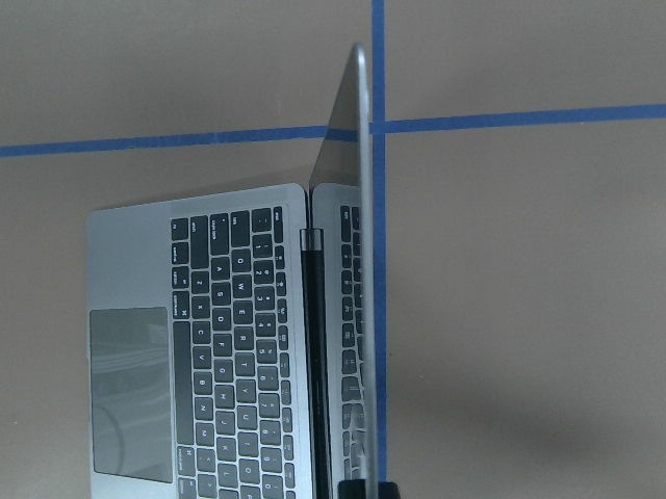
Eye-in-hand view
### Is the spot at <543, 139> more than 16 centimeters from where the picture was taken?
Yep

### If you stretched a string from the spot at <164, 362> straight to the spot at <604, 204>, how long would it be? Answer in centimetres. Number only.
36.1

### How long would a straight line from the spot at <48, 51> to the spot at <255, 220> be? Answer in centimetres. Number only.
26.4

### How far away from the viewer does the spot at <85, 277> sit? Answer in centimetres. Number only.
42.6

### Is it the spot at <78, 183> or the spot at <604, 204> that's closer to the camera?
spot at <604, 204>

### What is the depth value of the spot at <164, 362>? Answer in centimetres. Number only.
40.1

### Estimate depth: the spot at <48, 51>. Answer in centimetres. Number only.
44.6

